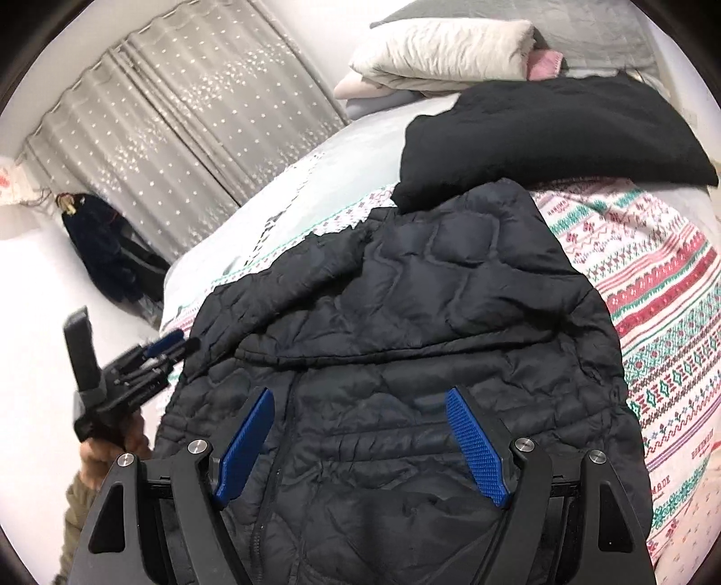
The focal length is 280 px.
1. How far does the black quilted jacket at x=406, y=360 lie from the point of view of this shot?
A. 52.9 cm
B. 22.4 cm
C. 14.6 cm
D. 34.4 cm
B
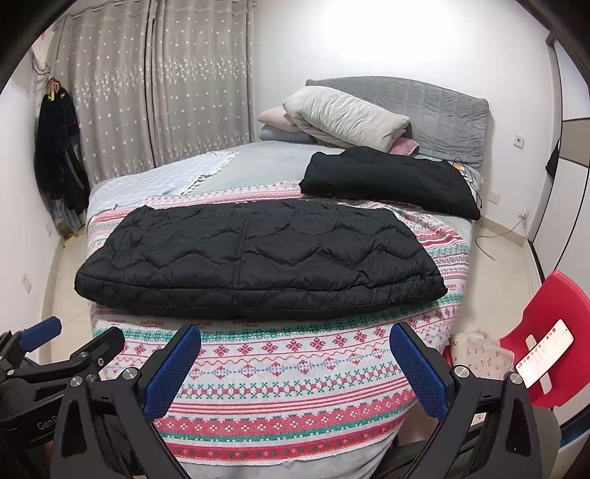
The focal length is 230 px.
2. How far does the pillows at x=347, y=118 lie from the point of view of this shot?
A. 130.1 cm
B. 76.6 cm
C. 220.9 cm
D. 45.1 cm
A
